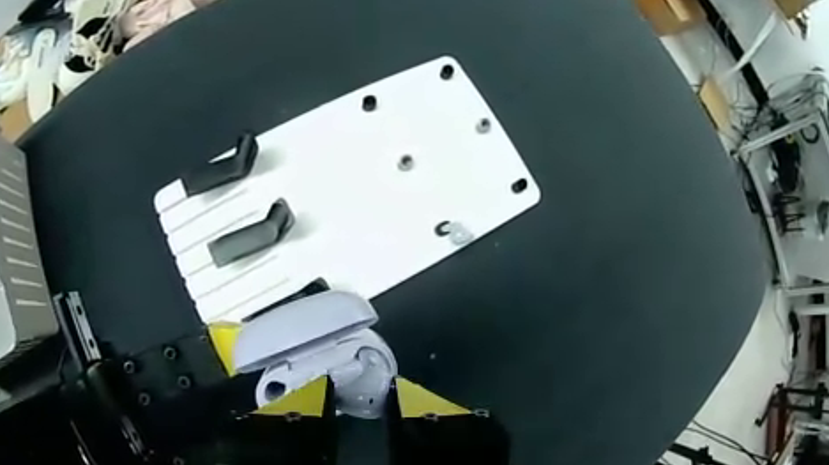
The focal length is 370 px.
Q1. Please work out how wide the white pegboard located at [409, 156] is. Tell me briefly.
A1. Somewhere near 158 mm.

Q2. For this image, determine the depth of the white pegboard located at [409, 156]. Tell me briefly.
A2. Close to 288 mm.

